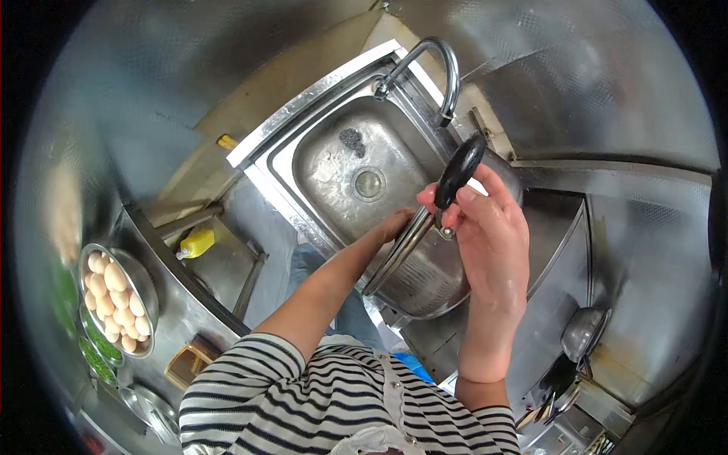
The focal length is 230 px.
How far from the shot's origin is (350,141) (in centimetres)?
61.7

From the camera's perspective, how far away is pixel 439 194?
19.0 cm

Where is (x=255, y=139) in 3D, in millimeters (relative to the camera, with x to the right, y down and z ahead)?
(-215, -164, 372)

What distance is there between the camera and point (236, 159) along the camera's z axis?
370 mm

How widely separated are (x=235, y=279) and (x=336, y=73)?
39.31 inches

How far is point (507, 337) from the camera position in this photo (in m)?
0.204

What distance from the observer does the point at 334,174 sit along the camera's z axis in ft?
2.167

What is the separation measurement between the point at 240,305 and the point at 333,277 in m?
0.481

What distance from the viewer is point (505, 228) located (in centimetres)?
14.3

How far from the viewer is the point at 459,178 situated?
18.5 centimetres

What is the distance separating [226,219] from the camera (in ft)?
3.437

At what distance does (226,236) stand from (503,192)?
107.3cm

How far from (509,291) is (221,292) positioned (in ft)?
3.894

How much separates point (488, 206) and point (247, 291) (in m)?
0.784

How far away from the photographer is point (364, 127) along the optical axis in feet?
2.120

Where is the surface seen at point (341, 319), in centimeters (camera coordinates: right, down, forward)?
(-9.8, 30.6, 73.4)

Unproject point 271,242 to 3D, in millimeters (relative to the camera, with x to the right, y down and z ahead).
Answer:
(-512, 71, 1130)
